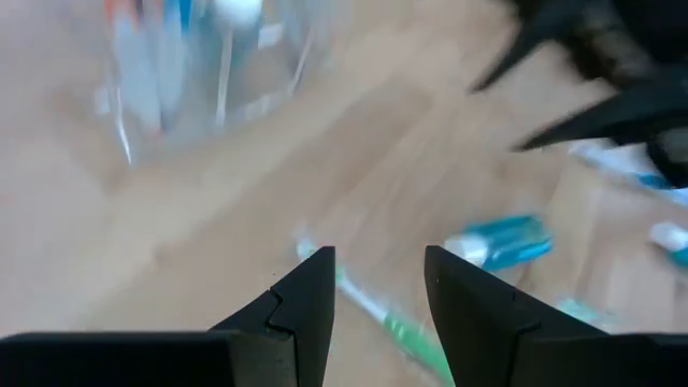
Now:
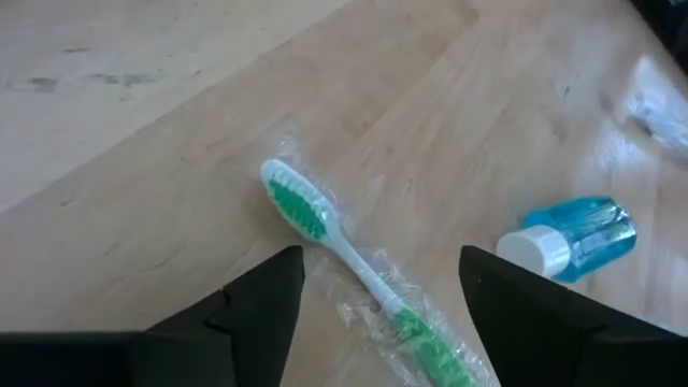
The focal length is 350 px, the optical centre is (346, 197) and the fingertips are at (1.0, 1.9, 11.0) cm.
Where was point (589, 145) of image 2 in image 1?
[528, 179]
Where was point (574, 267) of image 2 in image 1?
[491, 259]
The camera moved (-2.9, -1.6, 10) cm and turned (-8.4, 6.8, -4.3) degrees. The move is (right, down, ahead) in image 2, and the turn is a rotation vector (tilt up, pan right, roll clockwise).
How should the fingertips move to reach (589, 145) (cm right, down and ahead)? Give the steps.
In image 1: (528, 179)
Lens distortion: small
Without the rotation = (528, 179) rotated by (8.4, -6.8, 4.3) degrees = (483, 141)
Disparity in x = 483 − 589 = -106 px
Pixels from centre = 483 − 346 = 137 px
Depth = (focal length × move right − pixels from centre × move ahead) / disparity = (350 × (-2.9) − 137 × 10) / (-106) = (-1015 − 1370) / (-106) = -2385 / (-106) = 22.5 cm
Right of the camera ≈ 15.8 cm
Down from the camera ≈ -3.4 cm
Offset = (right, down, depth) − fingertips = (15.8, -3.4, 22.5) − (1.0, 1.9, 11.0) = (14.8, -5.3, 11.5) cm
Between the fingers? no
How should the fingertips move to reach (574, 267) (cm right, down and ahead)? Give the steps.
In image 1: (491, 259)
Lens distortion: small
Without the rotation = (491, 259) rotated by (8.4, -6.8, 4.3) degrees = (440, 214)
Disparity in x = 440 − 574 = -134 px
Pixels from centre = 440 − 346 = 94 px
Depth = (focal length × move right − pixels from centre × move ahead) / disparity = (350 × (-2.9) − 94 × 10) / (-134) = (-1015 − 940) / (-134) = -1955 / (-134) = 14.6 cm
Right of the camera = (x − centre x) × depth / focal length = (574 − 346) × 14.6 / 350 = 9.5 cm
Down from the camera = (y − centre y) × depth / focal length = (267 − 197) × 14.6 / 350 = 2.9 cm
Offset = (right, down, depth) − fingertips = (9.5, 2.9, 14.6) − (1.0, 1.9, 11.0) = (8.5, 1.0, 3.6) cm
Between the fingers? no
